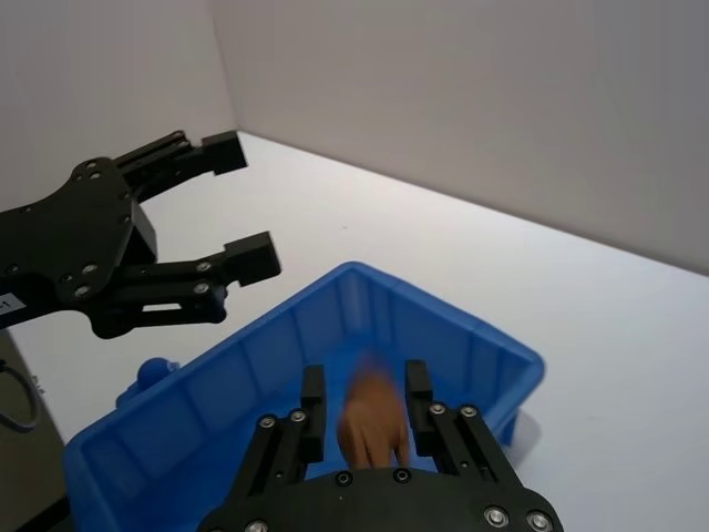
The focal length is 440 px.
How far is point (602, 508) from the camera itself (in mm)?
263

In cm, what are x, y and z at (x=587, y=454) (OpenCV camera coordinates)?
(15.8, 12.7, 29.0)

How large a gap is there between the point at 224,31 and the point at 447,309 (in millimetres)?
719

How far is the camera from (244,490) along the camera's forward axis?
0.379 feet

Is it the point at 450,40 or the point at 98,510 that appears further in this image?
the point at 450,40

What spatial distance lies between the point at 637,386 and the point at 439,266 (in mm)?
209

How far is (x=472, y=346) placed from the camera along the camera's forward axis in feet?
0.989

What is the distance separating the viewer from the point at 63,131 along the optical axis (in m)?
0.683

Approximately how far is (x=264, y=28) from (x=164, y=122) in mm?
250

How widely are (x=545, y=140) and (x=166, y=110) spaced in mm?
645

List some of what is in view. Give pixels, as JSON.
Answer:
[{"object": "lion", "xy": [372, 426]}]

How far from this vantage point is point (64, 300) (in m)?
0.152

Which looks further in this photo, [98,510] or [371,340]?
[371,340]

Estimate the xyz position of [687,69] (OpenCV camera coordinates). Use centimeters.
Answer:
(27.7, -16.3, 35.8)

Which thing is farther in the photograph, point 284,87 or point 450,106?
point 284,87

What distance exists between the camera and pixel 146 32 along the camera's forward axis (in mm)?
712

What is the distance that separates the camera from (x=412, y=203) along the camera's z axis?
0.586 meters

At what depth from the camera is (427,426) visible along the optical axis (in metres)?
0.144
